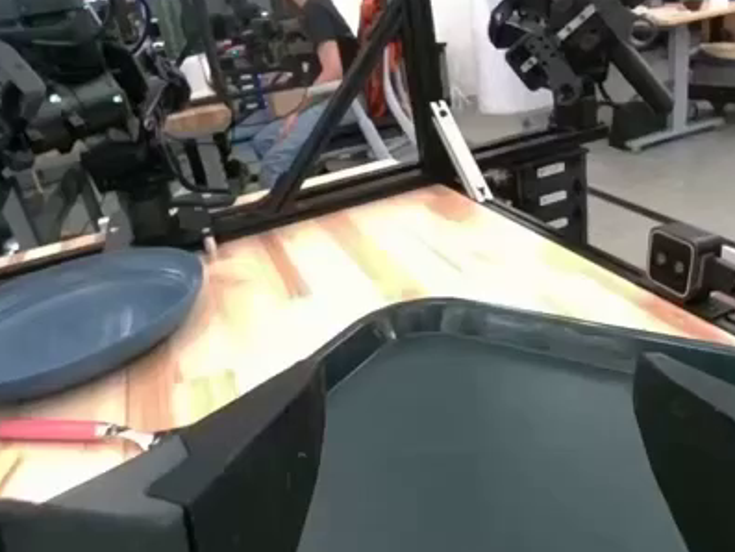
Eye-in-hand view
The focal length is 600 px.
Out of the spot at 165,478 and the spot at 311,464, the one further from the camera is the spot at 311,464.
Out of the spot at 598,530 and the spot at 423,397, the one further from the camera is the spot at 423,397.
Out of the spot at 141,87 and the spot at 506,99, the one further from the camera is the spot at 506,99.
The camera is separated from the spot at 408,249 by 628 mm.
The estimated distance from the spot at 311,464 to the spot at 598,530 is 231 mm.
